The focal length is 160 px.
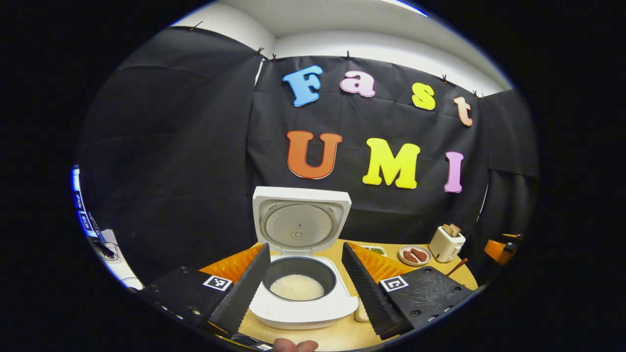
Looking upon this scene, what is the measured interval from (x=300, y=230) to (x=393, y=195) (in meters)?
0.623

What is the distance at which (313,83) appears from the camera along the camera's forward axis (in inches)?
31.19

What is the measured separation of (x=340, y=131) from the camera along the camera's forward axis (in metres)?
0.799

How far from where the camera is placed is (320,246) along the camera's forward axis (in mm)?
408

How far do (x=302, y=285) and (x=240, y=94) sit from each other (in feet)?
3.497

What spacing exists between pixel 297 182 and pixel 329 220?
514 mm

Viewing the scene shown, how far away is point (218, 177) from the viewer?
70.7 cm

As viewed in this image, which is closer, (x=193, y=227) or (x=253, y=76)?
(x=193, y=227)

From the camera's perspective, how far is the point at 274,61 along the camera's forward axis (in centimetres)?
79.9

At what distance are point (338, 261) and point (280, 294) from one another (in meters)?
0.315

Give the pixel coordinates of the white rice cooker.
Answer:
(303,308)

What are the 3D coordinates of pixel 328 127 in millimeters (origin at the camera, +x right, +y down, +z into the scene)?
(88, -309, 808)

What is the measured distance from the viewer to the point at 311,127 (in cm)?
82.0

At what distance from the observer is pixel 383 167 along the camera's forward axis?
2.529 feet

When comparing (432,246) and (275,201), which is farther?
(432,246)

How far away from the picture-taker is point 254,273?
0.304ft

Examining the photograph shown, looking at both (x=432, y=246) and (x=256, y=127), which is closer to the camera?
(x=432, y=246)

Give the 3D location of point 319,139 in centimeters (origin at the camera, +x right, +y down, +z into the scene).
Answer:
(3.7, -23.8, 81.9)
